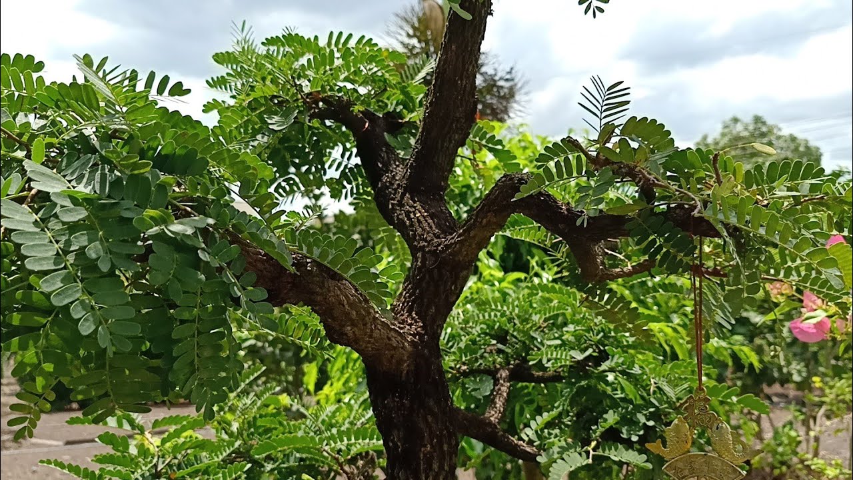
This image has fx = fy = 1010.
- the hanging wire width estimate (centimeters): 0.6
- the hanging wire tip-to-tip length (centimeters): 13.1
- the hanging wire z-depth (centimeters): 92.0
